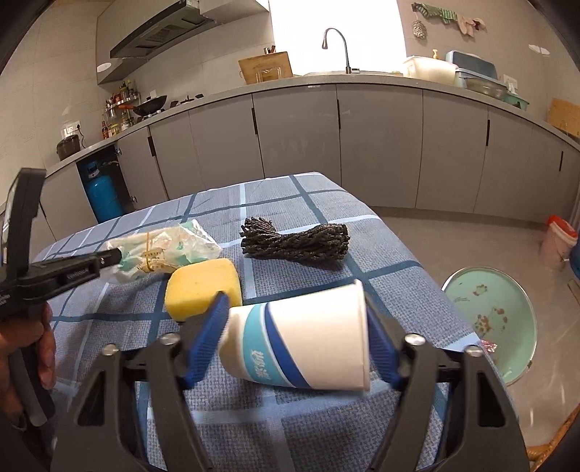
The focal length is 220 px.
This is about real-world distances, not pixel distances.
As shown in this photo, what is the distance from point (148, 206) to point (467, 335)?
1.99 metres

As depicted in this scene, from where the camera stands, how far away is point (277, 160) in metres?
1.15

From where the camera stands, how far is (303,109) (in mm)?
963

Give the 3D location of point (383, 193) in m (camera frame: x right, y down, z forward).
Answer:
(0.498, -0.242, 1.111)

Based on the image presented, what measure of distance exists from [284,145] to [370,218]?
3.060ft

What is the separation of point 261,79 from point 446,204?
1.43 m

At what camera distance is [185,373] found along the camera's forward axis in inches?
2.30

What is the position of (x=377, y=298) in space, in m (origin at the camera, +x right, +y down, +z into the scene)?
(0.077, 0.053, 0.183)

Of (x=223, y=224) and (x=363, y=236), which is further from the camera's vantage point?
(x=223, y=224)

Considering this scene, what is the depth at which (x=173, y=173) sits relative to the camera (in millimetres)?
1349

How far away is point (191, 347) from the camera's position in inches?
2.75

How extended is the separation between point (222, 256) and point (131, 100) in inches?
95.37

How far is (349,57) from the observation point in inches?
44.55

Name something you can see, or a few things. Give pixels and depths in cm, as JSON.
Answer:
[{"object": "paper cup", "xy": [301, 341], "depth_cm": 9.5}]

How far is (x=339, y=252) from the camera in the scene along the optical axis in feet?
0.70

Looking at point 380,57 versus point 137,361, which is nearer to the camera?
point 137,361

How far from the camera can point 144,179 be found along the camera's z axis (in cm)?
142.8

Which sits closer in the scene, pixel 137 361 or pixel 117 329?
pixel 137 361
